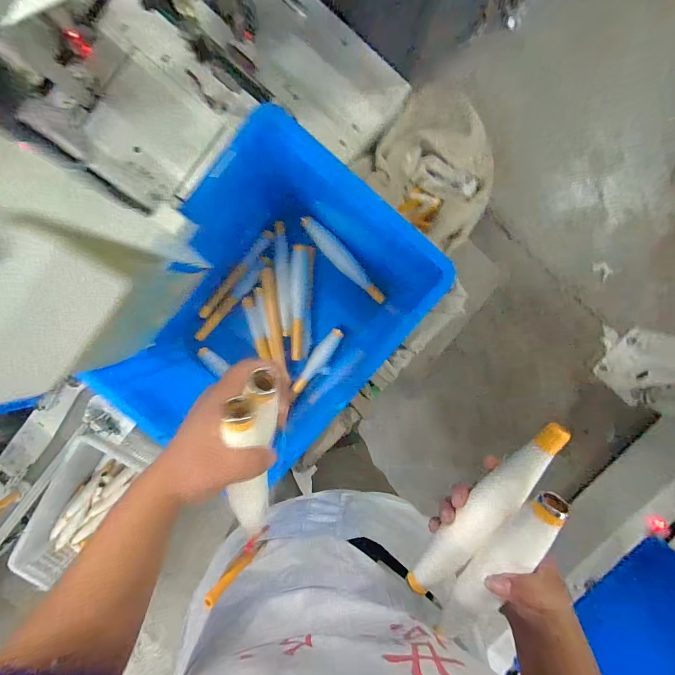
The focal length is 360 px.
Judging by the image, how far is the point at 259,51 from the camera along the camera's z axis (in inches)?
36.97

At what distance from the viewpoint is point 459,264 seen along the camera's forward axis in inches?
47.75

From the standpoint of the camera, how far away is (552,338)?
1310 millimetres

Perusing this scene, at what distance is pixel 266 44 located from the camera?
93.2 centimetres

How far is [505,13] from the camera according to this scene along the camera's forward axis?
1154 mm

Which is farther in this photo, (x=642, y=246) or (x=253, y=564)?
(x=642, y=246)

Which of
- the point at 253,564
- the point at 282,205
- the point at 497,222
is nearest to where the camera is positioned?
the point at 253,564

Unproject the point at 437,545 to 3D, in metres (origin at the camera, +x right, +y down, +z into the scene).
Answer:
(0.092, 0.194, 0.330)

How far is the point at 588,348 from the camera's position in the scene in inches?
51.35

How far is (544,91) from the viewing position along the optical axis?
1196 millimetres

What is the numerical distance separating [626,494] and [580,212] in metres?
0.950

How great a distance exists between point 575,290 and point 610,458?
23.28 inches

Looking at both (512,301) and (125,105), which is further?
(512,301)

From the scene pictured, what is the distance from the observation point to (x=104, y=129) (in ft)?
3.148

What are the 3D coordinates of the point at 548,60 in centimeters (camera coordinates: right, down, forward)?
(61.5, -81.0, 117.4)

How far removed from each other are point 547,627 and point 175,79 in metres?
1.320

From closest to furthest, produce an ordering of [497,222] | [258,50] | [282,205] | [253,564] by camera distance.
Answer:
[253,564] → [282,205] → [258,50] → [497,222]

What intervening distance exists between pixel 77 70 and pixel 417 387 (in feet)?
4.325

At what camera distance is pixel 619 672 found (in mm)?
753

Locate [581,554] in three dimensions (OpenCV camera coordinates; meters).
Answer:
(0.803, 0.726, 1.209)

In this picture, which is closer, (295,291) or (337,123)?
(295,291)

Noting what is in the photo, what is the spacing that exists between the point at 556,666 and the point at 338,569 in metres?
0.220

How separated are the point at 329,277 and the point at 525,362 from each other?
946mm
